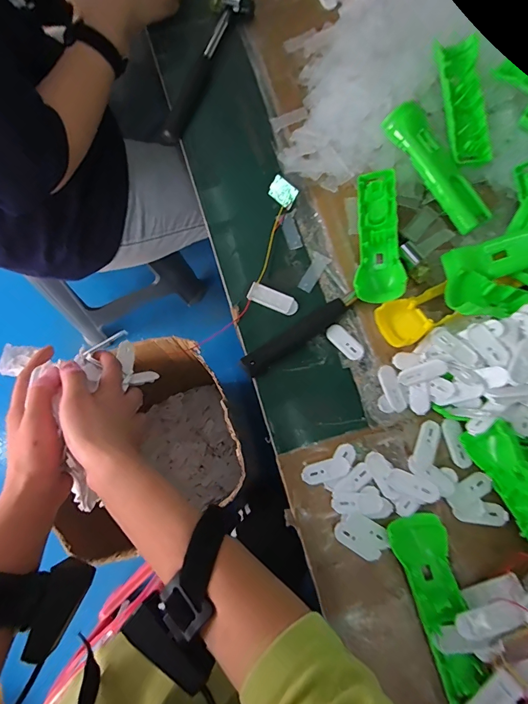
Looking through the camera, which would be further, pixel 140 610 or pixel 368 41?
pixel 368 41

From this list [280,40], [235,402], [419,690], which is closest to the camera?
[419,690]

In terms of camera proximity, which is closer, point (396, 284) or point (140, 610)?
point (140, 610)

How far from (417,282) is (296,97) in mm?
307

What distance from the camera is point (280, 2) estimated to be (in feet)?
1.878

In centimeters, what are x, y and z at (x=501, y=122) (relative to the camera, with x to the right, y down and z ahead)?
(28.4, -27.4, 47.6)

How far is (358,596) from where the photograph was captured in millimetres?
387

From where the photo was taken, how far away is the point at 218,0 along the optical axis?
1.803 feet

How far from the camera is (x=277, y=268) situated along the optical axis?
0.474 meters

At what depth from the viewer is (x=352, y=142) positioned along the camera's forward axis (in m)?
0.489

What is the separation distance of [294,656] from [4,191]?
1.863 feet

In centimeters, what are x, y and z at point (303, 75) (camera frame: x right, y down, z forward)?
(5.3, -37.5, 53.9)

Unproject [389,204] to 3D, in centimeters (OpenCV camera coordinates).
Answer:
(14.5, -16.9, 45.8)

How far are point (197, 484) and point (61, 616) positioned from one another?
792 mm

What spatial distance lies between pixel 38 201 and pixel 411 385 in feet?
1.694

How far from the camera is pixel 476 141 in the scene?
0.459 metres

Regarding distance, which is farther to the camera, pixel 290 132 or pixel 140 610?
pixel 290 132

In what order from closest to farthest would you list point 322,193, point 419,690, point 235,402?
point 419,690 < point 322,193 < point 235,402

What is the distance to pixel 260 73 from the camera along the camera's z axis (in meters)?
0.543

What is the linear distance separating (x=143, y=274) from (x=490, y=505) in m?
0.953

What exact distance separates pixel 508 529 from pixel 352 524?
0.142 metres

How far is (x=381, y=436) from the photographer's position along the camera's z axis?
1.372 ft

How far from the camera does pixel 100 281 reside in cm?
105.0
